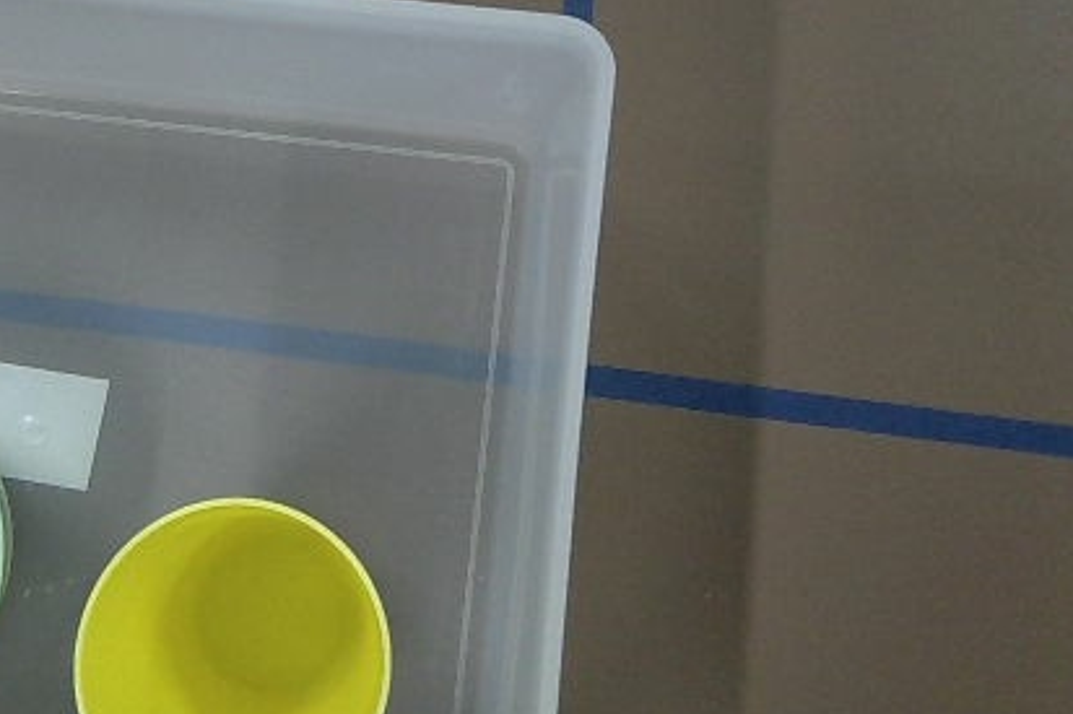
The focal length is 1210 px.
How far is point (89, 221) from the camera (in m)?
0.396
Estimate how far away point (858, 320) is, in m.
0.388
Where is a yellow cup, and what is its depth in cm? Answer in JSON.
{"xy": [232, 647], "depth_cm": 36.3}
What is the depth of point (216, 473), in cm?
38.0
